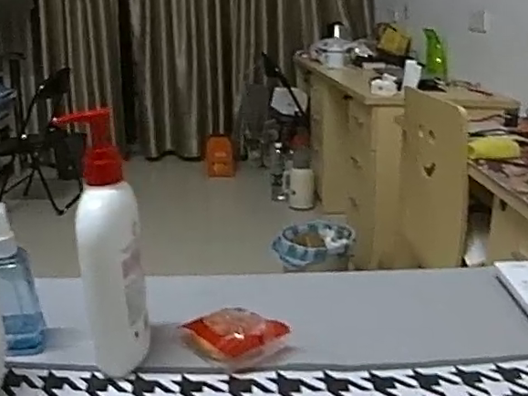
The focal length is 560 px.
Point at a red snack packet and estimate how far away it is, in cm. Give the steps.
Pixel: (234, 334)
Endpoints: (185, 323), (277, 351)
Apparent span = √((277 − 185)² + (351 − 323)²) = 96 px
Actual span ≈ 8.1 cm
Distance = focal length × actual span ÷ apparent span = 560 × 8.1 ÷ 96 = 47.2 cm
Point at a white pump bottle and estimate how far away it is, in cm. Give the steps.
Pixel: (113, 264)
Endpoints: (99, 145), (122, 376)
Apparent span = √((122 − 99)² + (376 − 145)²) = 232 px
Actual span ≈ 17.4 cm
Distance = focal length × actual span ÷ apparent span = 560 × 17.4 ÷ 232 = 42.0 cm
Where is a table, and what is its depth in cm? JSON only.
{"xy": [359, 299], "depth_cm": 51.8}
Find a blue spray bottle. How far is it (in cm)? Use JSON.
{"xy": [14, 286], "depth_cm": 43.4}
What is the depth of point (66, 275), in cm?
230.3
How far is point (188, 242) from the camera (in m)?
2.579
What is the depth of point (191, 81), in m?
3.722
